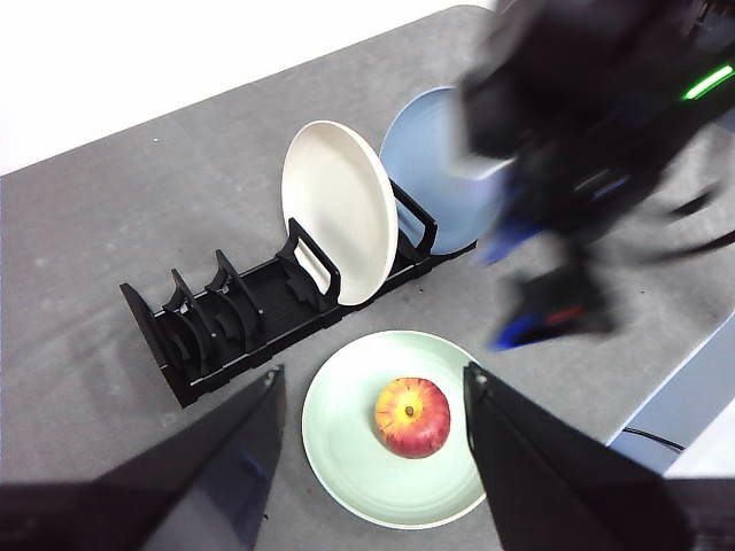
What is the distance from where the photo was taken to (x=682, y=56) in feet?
0.81

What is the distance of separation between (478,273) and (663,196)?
0.32 m

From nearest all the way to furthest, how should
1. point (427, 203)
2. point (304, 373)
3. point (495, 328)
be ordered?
point (304, 373), point (495, 328), point (427, 203)

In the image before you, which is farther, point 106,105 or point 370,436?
point 106,105

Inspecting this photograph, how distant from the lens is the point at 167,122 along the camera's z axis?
2.755ft

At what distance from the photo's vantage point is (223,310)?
0.59 m

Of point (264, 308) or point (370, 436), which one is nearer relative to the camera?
point (370, 436)

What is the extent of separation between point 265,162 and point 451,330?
38.9cm

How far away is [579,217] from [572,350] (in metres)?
0.33

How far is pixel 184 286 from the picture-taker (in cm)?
54.4

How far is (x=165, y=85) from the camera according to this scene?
2.727 ft

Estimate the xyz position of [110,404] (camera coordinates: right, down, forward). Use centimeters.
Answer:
(-27.2, 13.2, 53.7)

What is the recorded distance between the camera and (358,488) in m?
0.48

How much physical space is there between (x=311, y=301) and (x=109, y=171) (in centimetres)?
39.3

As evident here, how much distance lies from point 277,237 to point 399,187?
0.17 metres

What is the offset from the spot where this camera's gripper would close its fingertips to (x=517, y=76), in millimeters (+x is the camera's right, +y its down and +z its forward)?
(70, -127, 128)

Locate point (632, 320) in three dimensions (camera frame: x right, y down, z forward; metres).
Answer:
(0.300, 0.052, 0.615)

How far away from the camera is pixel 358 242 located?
0.57 meters

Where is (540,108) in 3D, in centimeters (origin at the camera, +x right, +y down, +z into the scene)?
(8.4, -8.6, 26.9)

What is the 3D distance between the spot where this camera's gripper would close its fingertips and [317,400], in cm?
41.3

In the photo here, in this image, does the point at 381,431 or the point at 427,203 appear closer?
the point at 381,431

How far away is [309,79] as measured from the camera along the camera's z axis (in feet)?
3.04

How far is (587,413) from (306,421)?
28.9cm

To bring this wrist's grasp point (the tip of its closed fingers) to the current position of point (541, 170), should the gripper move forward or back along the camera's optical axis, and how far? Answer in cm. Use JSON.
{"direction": "forward", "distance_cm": 15.7}

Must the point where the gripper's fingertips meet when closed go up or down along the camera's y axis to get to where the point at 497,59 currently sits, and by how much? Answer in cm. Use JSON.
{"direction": "up", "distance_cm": 13.7}

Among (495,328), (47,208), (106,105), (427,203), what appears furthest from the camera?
(106,105)

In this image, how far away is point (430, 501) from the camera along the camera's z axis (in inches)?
18.77
